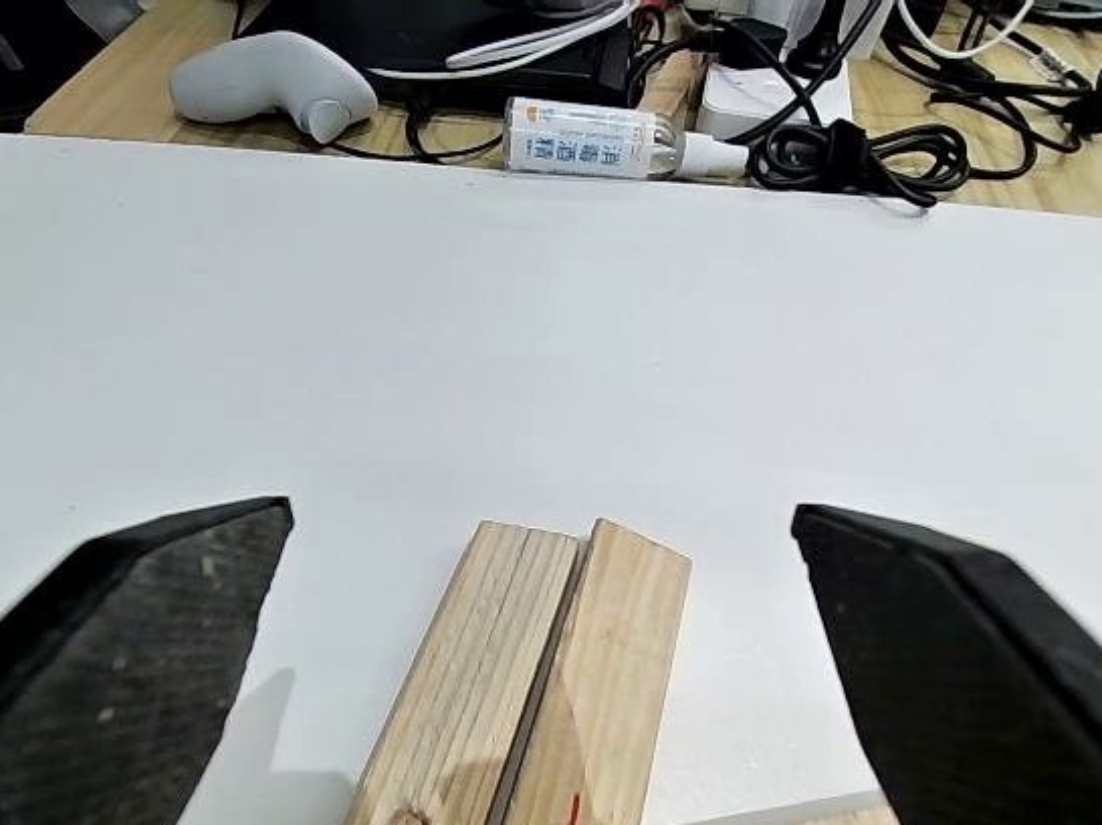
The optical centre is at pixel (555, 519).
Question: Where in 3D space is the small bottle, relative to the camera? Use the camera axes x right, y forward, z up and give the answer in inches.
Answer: (0.3, 13.5, 7.9)

